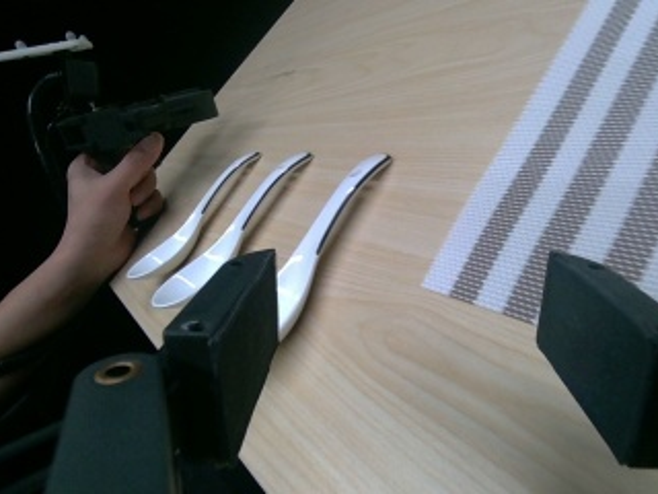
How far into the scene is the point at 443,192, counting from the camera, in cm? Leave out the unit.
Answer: 19.2
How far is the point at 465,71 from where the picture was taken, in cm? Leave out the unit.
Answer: 23.6
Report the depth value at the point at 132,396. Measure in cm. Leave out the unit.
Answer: 6.2
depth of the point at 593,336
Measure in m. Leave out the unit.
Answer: 0.076
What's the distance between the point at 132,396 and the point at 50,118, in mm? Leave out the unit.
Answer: 414
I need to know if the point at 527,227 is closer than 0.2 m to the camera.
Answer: Yes.
